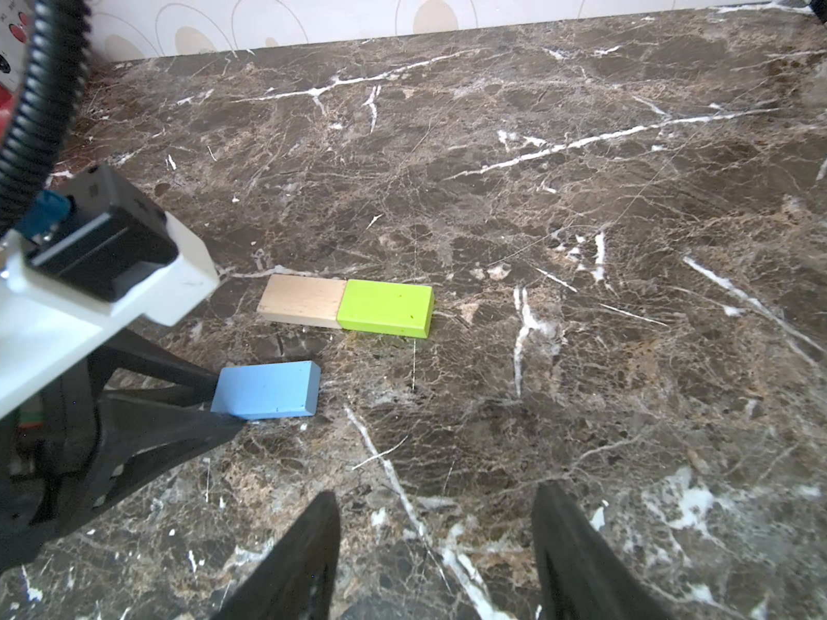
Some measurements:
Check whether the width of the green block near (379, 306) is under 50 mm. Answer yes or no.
Yes.
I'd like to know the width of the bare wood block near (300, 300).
32 mm.
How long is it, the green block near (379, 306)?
61 mm.
